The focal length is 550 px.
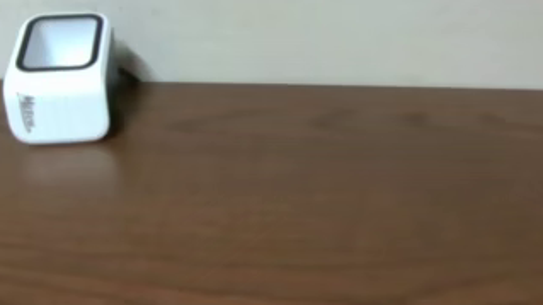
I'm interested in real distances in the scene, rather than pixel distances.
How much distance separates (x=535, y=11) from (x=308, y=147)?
27.2cm

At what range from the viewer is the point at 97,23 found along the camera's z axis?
0.523 m

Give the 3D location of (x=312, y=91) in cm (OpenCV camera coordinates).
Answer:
(4.4, -6.5, 59.4)

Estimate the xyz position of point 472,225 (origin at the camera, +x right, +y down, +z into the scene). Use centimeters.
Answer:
(14.3, 5.2, 38.9)

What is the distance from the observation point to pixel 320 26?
572 millimetres

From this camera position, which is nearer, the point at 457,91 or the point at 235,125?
the point at 235,125

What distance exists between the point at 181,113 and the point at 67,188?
0.151 m

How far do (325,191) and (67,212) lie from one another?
0.640 feet

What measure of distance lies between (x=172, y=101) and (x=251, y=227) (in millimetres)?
231

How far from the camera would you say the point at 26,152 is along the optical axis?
0.489 metres

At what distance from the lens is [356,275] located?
34.6 cm

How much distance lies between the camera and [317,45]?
582 millimetres

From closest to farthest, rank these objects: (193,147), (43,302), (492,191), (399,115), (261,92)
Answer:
(43,302) → (492,191) → (193,147) → (399,115) → (261,92)

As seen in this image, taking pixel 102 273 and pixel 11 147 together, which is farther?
pixel 11 147

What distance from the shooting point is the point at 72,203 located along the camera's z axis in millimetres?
421

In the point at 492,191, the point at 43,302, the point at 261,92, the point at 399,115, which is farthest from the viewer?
the point at 261,92

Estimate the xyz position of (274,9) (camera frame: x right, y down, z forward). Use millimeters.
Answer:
(4, -145, 566)

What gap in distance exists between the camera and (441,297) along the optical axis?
32.9 centimetres

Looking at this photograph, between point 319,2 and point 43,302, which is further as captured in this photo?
point 319,2

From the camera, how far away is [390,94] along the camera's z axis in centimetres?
58.7

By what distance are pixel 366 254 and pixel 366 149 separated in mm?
142

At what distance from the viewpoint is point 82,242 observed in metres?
0.380

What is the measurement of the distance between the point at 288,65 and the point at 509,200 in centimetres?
27.6
